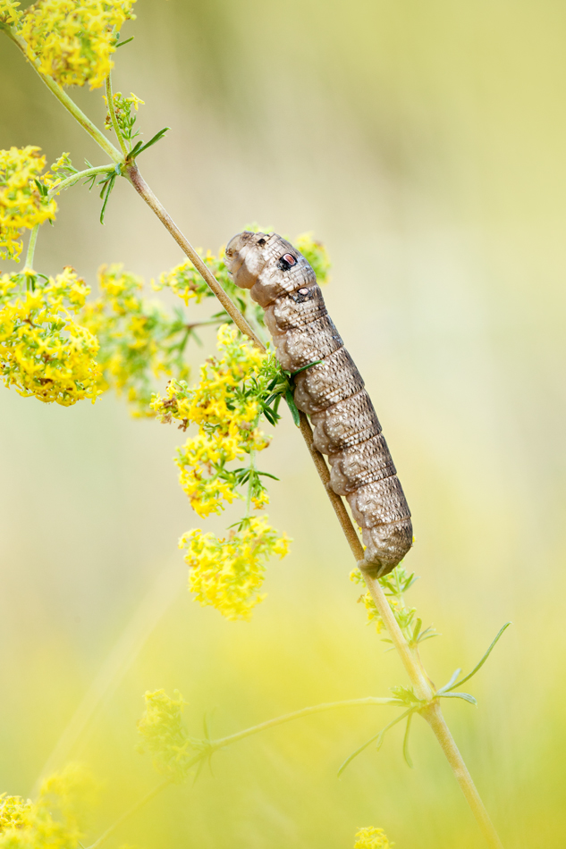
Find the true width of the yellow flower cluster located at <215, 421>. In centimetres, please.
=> 1.7 centimetres wide.
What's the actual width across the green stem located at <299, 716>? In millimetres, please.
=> Something like 1 millimetre.
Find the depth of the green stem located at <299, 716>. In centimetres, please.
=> The depth is 8.2 centimetres.
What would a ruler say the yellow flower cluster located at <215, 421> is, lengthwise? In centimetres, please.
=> Somewhere around 2.8 centimetres.
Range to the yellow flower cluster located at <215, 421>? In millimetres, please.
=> That's 89 millimetres.
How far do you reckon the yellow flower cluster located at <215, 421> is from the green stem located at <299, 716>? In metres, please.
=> approx 0.042 metres
